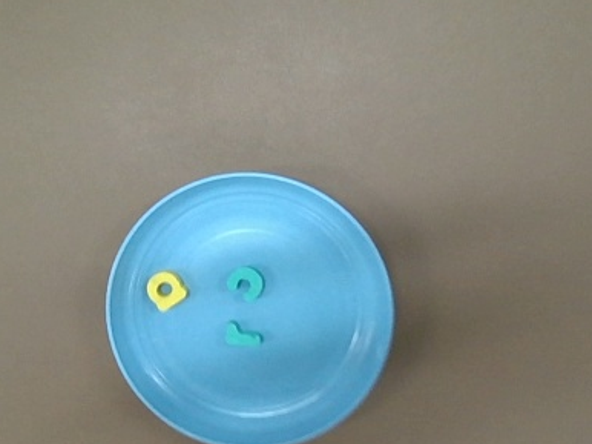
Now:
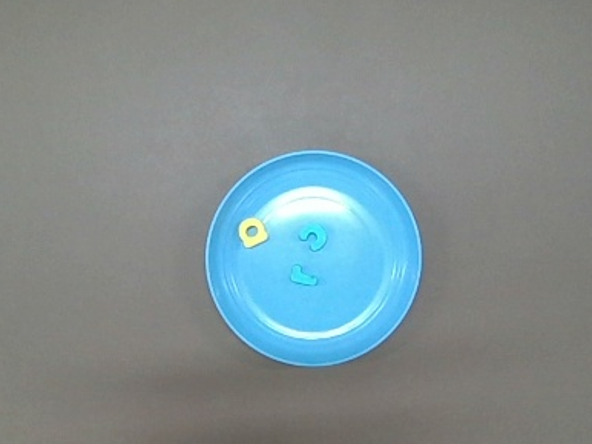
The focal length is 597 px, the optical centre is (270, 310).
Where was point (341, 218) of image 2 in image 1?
[279, 253]
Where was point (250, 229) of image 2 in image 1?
[162, 287]
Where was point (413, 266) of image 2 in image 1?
[383, 307]
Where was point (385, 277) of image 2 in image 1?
[349, 320]
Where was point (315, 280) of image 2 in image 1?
[258, 338]
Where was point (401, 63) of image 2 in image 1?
[325, 27]
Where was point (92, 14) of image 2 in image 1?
out of view
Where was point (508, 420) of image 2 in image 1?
out of view
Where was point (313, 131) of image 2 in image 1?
[222, 142]
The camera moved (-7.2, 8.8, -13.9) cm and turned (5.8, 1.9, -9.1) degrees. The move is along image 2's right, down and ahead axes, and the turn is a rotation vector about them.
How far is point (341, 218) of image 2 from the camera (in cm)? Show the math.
Same point in image 1: (279, 253)
Lens distortion: small
Without the rotation = (279, 253) rotated by (-5.8, -1.9, 9.1) degrees = (263, 314)
Shift in y = 314 − 218 = 96 px
Pixels from centre = 314 − 310 = 4 px
Depth = (focal length × move down − pixels from centre × move ahead) / shift = (597 × 8.8 − 4 × (-13.9)) / 96 = (5253.6 − (-55.6)) / 96 = 5309.2 / 96 = 55.3 cm
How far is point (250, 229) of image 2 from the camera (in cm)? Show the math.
Same point in image 1: (162, 287)
Lens distortion: small
Without the rotation = (162, 287) rotated by (-5.8, -1.9, 9.1) degrees = (142, 329)
Shift in x = 142 − 250 = -108 px
Pixels from centre = 142 − 270 = -128 px
Depth = (focal length × move right − pixels from centre × move ahead) / shift = (597 × (-7.2) − (-128) × (-13.9)) / (-108) = (-4298.4 − 1779.2) / (-108) = -6077.6 / (-108) = 56.3 cm
